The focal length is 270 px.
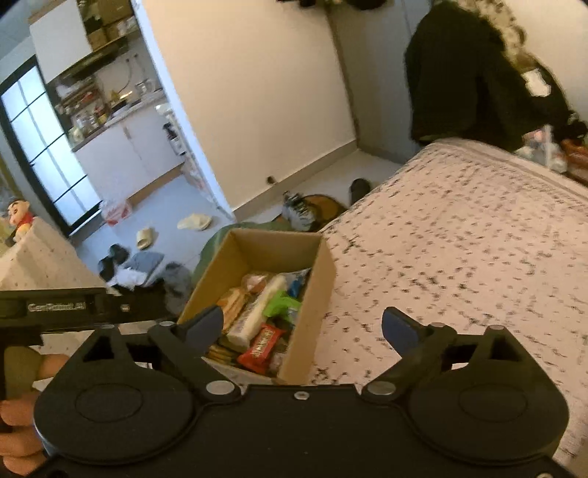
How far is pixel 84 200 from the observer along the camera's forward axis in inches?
84.34

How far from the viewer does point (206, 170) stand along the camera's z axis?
130.8 centimetres

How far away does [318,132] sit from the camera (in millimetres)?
1466

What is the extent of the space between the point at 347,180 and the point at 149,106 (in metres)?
1.723

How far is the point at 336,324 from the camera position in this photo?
1.184 feet

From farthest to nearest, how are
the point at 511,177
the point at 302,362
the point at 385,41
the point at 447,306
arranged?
the point at 385,41
the point at 511,177
the point at 447,306
the point at 302,362

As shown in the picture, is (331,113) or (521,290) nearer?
(521,290)

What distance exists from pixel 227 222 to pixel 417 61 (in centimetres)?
117.4

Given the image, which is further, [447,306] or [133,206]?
[133,206]

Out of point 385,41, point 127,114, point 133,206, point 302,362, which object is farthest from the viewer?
point 133,206

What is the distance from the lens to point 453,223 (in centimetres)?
41.3

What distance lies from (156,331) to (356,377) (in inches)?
10.96

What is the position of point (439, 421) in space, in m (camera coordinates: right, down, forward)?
(0.028, 0.036, 0.041)

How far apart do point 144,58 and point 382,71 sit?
222.6 centimetres

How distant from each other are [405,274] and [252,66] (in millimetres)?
1184

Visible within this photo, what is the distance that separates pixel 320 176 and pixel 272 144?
0.343 metres

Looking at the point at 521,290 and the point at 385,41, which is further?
the point at 385,41

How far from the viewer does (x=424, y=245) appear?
1.323ft

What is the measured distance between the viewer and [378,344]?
317 millimetres

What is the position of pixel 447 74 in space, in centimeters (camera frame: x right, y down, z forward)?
(34.3, -39.5, 49.2)

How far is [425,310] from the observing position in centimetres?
32.9

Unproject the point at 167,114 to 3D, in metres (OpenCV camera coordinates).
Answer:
(-0.729, -0.693, 1.248)

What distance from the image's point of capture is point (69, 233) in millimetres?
2110
